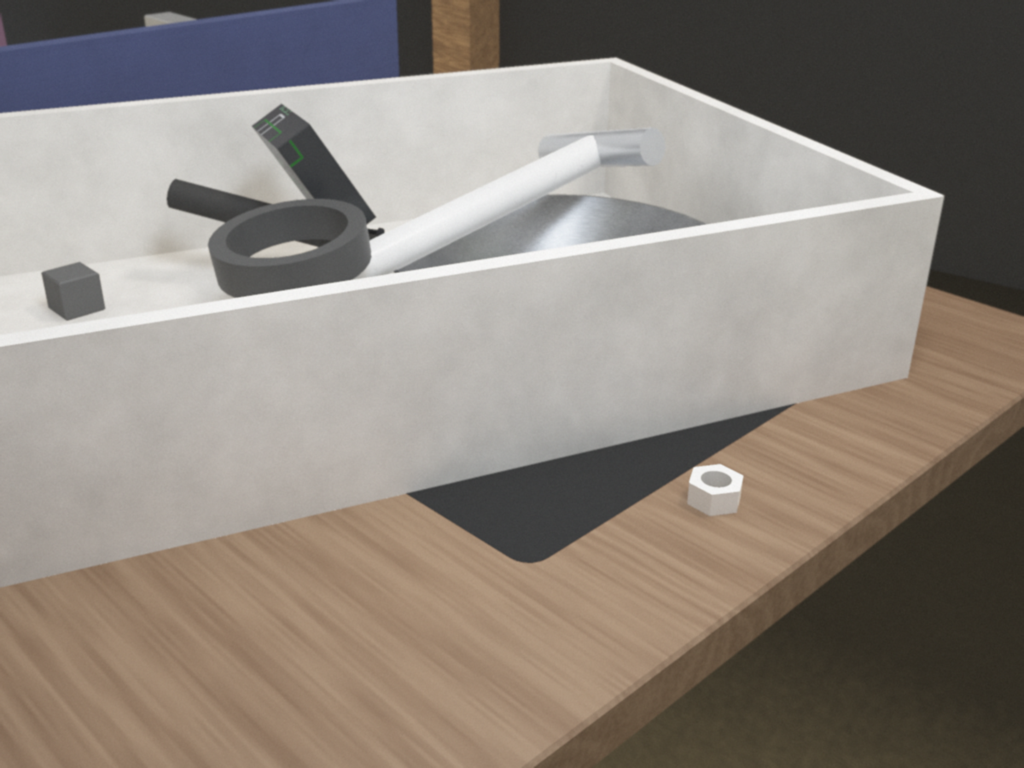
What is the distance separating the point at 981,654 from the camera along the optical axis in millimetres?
1654

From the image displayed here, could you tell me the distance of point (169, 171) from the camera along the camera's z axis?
33.37 inches

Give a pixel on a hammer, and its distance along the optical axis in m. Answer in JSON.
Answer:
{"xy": [514, 192], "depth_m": 0.779}

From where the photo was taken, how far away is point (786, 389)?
667 millimetres

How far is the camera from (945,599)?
5.791ft

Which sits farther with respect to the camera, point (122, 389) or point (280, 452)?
point (280, 452)

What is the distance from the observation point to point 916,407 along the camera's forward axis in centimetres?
67.3

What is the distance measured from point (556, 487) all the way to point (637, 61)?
284.8 cm

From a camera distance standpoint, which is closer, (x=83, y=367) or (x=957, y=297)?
(x=83, y=367)

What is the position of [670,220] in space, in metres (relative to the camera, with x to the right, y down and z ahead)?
(0.119, -0.123, 0.835)

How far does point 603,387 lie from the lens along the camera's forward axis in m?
0.61

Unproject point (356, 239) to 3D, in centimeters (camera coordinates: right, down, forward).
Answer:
(-9.4, -8.7, 67.4)

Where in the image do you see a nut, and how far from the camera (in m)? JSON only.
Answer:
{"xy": [714, 490], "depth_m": 0.567}

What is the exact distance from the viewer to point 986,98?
273.3 cm

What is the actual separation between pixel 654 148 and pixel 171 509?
1.446ft

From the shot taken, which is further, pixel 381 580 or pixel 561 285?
pixel 561 285

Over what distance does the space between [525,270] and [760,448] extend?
0.588 feet

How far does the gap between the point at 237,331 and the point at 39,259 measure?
408 millimetres

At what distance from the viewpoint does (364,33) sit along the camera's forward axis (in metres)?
1.18
